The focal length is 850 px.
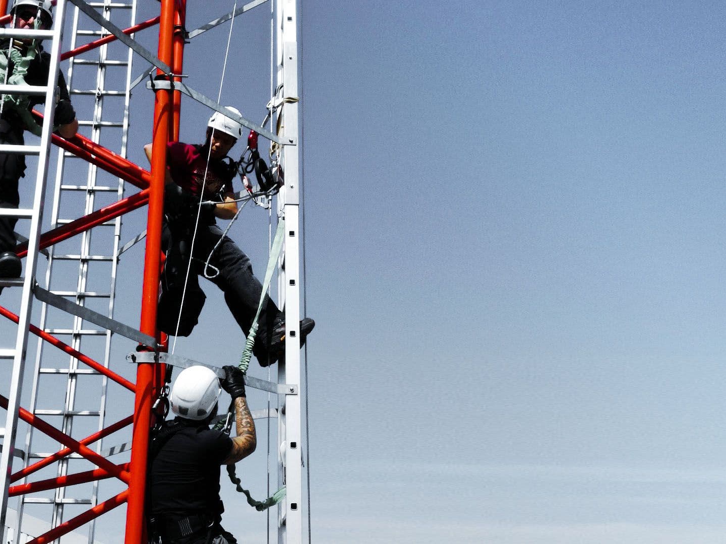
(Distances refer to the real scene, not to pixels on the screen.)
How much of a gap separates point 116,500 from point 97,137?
19.4 ft

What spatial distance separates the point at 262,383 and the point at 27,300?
2168 mm

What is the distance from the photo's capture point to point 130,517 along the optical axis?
594 cm

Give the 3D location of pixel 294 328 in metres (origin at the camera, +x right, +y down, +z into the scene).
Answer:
(-0.55, 0.45, 6.73)

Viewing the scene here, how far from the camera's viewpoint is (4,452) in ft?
15.2

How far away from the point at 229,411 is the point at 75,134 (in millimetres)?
2661

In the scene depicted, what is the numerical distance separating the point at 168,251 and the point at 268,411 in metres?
1.65

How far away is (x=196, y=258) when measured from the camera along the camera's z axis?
24.1 ft

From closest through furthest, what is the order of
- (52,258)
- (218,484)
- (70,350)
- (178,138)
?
(218,484)
(70,350)
(178,138)
(52,258)

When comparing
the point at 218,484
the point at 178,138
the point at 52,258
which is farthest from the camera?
the point at 52,258

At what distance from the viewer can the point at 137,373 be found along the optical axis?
6349 mm

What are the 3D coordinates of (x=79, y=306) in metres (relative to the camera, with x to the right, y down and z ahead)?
(-1.98, 0.24, 5.85)

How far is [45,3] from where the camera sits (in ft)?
21.4

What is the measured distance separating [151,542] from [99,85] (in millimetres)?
7278

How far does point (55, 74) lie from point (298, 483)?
333cm

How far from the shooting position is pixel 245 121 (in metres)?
7.04

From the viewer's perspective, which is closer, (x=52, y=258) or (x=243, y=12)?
(x=243, y=12)

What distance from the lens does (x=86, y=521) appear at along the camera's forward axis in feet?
21.1

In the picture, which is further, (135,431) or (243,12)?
(243,12)

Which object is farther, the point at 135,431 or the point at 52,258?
the point at 52,258

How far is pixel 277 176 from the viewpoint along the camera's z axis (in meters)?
7.19

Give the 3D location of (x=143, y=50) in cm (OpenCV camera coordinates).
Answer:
(-175, -177, 672)

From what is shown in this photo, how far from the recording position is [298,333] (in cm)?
670
